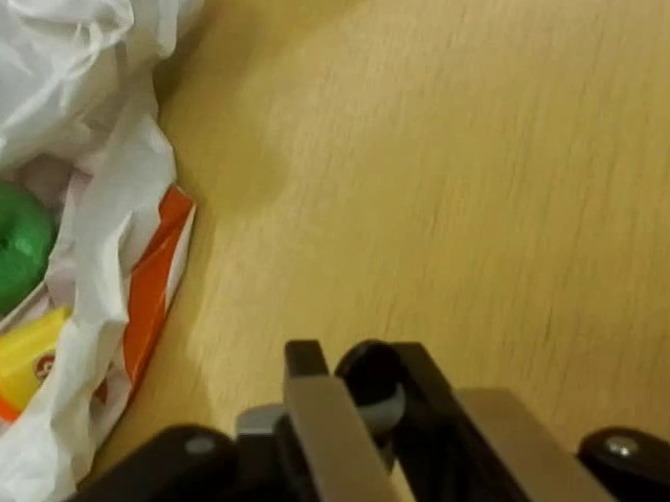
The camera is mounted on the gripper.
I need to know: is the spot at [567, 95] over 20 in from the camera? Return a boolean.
False

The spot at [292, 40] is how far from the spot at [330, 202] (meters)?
Close to 0.111 m.

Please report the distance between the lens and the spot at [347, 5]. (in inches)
16.9 in, roughly.

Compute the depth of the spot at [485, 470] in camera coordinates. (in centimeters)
Somewhere near 12.3 cm.

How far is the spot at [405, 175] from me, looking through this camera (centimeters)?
37.1 cm or so.

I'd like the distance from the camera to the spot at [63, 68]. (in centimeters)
Maybe 38.6 cm.

